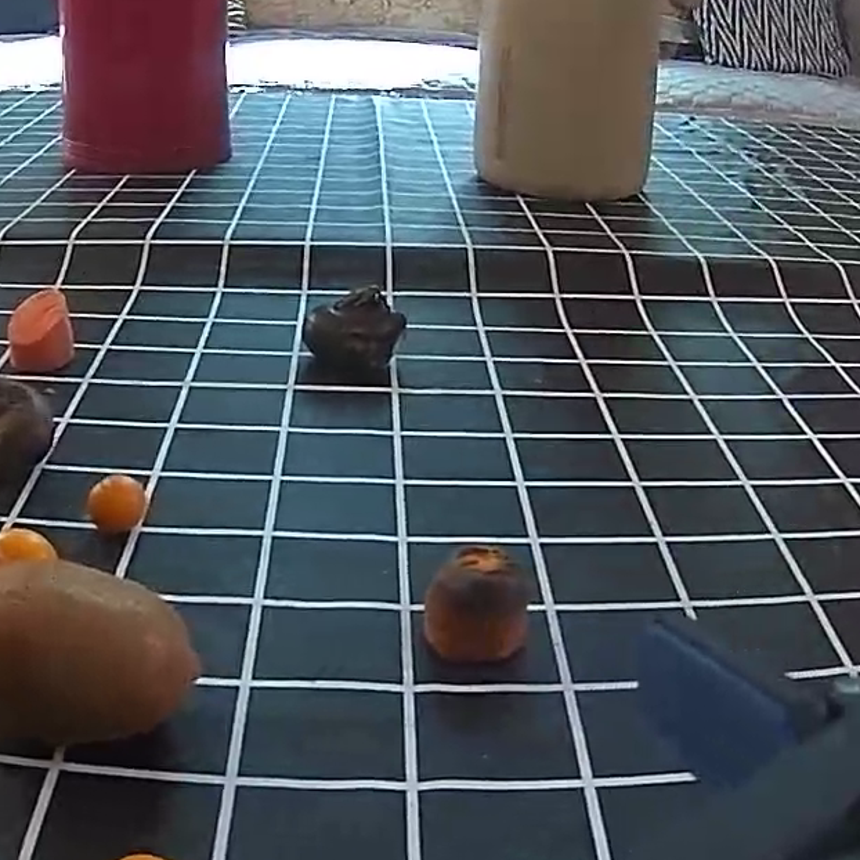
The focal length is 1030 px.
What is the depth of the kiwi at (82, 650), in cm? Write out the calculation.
True size ≈ 4.4 cm
Opposite edges: (73, 564), (92, 742)
Apparent size = √((92 − 73)² + (742 − 564)²) = 179 px
Depth = focal length × true size ÷ apparent size = 1030 × 4.4 ÷ 179 = 25.3 cm
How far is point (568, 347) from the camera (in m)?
0.48
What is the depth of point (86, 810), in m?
0.23
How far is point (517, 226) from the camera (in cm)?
60.2
